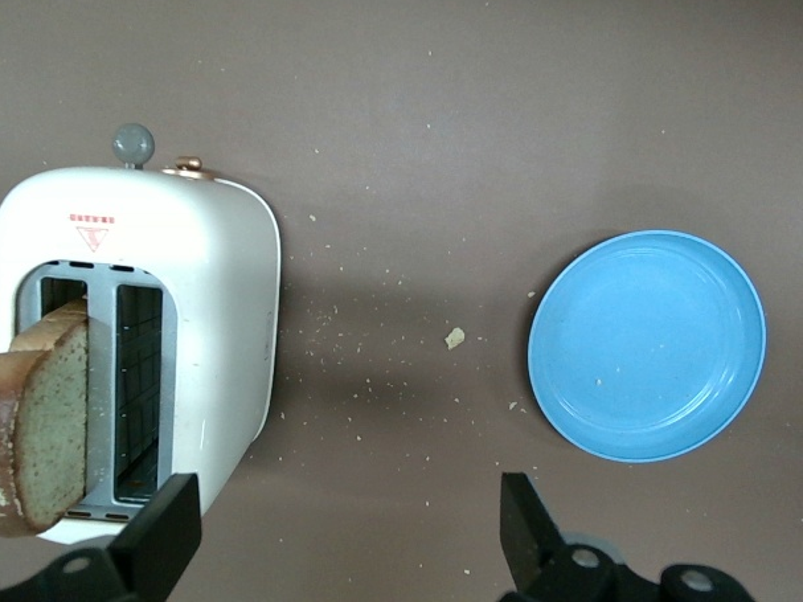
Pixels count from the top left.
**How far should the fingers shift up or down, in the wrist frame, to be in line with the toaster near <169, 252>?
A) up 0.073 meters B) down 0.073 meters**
A)

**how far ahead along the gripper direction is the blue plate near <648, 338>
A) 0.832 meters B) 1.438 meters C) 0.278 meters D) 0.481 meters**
C)

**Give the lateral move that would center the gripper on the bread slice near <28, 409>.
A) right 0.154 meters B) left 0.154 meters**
B)

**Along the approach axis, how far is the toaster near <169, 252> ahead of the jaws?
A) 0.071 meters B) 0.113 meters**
B)

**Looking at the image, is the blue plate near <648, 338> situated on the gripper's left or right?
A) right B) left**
A)

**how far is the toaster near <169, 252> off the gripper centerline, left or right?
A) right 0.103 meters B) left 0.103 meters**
B)

